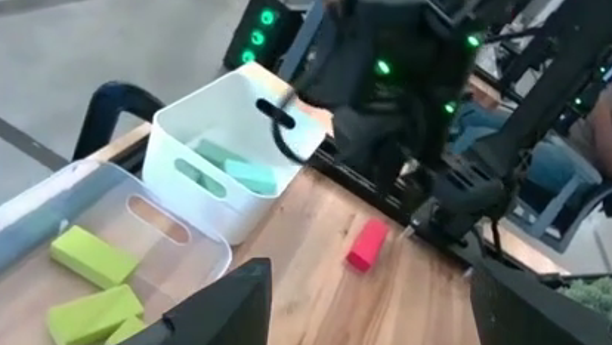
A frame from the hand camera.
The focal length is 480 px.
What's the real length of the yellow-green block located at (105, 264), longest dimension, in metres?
Around 0.062 m, longest side.
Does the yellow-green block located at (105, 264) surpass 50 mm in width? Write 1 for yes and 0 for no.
0
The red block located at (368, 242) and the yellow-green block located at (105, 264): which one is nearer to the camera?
That would be the yellow-green block.
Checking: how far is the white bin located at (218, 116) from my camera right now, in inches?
Depth: 22.6 in.
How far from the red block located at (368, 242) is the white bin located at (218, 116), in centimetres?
Roughly 23.7 cm in a straight line.
